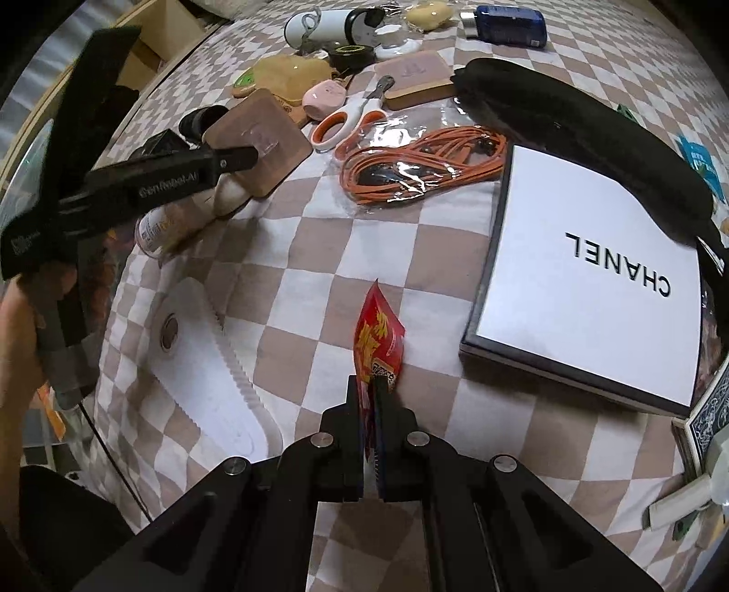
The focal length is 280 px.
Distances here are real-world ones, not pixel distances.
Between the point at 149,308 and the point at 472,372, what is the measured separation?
0.278m

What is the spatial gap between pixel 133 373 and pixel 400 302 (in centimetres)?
26.0

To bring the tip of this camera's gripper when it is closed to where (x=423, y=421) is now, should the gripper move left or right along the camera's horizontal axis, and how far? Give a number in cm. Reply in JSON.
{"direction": "right", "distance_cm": 2.6}

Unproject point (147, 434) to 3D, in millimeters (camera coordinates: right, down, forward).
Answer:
(-195, 108, 175)

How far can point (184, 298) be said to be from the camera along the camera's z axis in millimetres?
181

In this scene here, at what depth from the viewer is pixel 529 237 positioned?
8.5 cm

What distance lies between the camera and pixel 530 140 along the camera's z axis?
0.127 metres

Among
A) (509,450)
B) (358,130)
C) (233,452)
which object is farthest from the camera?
(358,130)

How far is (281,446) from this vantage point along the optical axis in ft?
0.469

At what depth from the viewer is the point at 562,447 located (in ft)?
0.333

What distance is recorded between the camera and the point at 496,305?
0.084 m

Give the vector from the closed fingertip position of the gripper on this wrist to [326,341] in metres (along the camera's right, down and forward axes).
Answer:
(-0.023, -0.021, 0.021)

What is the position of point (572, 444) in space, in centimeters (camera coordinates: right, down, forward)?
(10.1, 6.5, 10.0)

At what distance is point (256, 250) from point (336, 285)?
72 millimetres

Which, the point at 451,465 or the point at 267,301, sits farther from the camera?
the point at 267,301

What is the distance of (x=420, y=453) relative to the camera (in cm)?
7.2

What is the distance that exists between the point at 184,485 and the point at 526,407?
9.36 inches

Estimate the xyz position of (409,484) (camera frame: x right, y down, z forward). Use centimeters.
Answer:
(1.2, 4.7, 6.6)

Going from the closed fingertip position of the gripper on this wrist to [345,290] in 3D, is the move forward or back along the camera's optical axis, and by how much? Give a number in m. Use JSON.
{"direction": "forward", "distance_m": 0.024}

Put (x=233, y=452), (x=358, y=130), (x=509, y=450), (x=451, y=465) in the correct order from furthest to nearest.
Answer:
(x=358, y=130) > (x=233, y=452) > (x=509, y=450) > (x=451, y=465)

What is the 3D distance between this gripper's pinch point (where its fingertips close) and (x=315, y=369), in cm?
3.5

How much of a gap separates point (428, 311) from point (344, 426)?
7.4 centimetres

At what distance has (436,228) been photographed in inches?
5.72

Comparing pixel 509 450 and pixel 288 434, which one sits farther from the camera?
pixel 288 434

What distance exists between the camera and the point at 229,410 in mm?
147

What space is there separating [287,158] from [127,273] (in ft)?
0.793

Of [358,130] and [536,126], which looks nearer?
[536,126]
